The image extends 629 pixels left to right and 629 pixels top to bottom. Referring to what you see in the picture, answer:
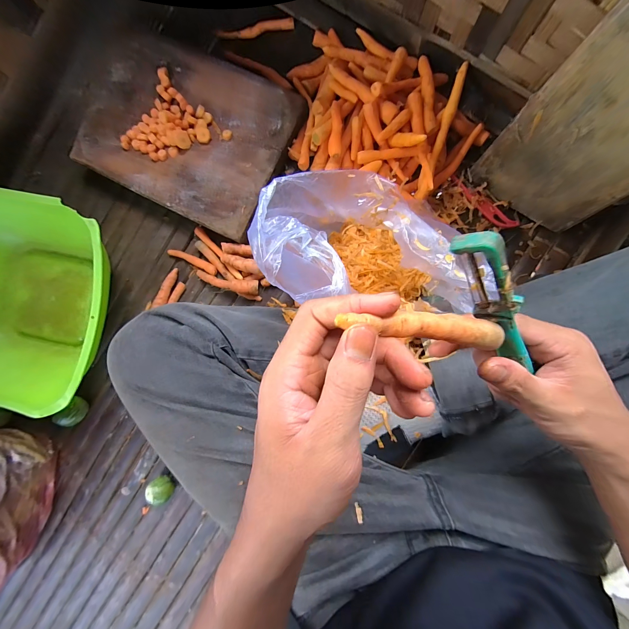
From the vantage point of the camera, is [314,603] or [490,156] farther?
[490,156]

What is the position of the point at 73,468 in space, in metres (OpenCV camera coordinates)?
(-0.403, 0.257, 0.457)

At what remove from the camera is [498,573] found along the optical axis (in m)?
0.231

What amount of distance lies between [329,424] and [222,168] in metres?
0.414

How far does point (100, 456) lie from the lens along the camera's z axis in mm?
454

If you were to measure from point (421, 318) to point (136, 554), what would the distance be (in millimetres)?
610

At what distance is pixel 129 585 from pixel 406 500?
0.512 m

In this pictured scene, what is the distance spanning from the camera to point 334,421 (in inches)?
4.51

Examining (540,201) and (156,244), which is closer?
(540,201)

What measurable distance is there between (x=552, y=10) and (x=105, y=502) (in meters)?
0.876

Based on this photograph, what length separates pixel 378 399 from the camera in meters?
0.327

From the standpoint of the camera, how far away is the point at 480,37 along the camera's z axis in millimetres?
336

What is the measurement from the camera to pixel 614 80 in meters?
0.250

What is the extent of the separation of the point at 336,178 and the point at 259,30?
39.0 cm

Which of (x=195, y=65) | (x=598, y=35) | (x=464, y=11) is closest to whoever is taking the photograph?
(x=598, y=35)

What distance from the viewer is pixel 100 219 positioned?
0.436m

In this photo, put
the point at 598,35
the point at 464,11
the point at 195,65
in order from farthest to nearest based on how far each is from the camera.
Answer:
the point at 195,65 > the point at 464,11 > the point at 598,35

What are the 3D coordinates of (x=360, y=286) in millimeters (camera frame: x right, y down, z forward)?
(60, -38, 363)

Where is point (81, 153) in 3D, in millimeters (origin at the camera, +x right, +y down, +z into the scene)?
(-343, -237, 404)

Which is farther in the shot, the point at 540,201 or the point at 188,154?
the point at 188,154

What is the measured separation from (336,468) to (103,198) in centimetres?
54.0

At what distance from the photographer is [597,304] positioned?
0.255 meters

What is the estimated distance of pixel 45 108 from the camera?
1.389 ft
